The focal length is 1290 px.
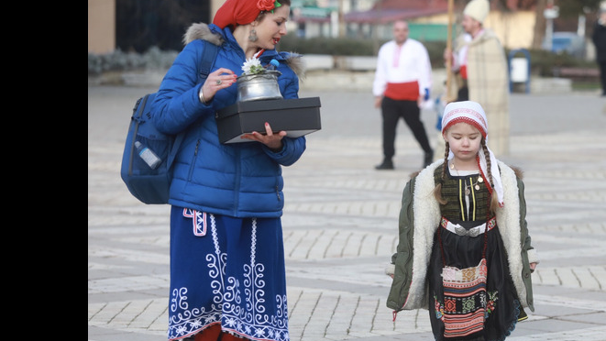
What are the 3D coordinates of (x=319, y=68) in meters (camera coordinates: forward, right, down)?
(39.51, 0.50, -3.11)

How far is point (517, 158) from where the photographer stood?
17463 mm

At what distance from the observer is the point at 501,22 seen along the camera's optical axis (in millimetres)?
70069

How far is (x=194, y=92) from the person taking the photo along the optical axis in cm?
489

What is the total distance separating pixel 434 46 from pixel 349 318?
123 ft

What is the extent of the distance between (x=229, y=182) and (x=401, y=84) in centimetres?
1056

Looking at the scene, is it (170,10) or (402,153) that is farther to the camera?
(170,10)

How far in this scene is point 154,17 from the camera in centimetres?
3664

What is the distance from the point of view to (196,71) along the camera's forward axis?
5.08 metres

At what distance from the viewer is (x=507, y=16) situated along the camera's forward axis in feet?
206

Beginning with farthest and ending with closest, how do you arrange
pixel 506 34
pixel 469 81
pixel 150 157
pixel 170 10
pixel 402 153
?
pixel 506 34, pixel 170 10, pixel 402 153, pixel 469 81, pixel 150 157

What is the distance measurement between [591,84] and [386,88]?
2745 cm

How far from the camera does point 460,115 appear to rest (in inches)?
213

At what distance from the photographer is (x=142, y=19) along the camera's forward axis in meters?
36.7

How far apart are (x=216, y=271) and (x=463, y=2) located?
5197cm

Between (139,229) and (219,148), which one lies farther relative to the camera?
(139,229)

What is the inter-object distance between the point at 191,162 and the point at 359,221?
618cm

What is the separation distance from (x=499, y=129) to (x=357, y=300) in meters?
8.84

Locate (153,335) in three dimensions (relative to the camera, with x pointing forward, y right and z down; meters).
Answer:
(6.75, -0.78, 0.86)

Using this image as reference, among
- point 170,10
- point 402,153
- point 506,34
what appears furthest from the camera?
point 506,34

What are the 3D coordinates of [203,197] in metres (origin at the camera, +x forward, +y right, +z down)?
(4.99, -0.38, 0.10)

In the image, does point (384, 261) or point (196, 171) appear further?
point (384, 261)

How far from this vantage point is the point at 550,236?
406 inches
